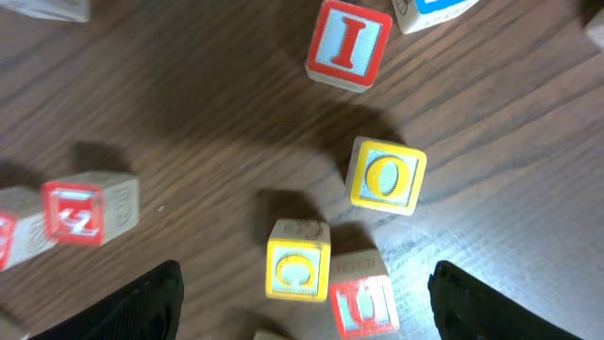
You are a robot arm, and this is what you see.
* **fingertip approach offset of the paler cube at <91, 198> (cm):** 5.2
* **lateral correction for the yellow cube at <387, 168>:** right
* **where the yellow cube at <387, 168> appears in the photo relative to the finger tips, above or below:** above
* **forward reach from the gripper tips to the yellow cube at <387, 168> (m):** 0.050
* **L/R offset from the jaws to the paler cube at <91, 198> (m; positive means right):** -0.100
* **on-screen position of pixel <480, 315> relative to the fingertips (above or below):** below
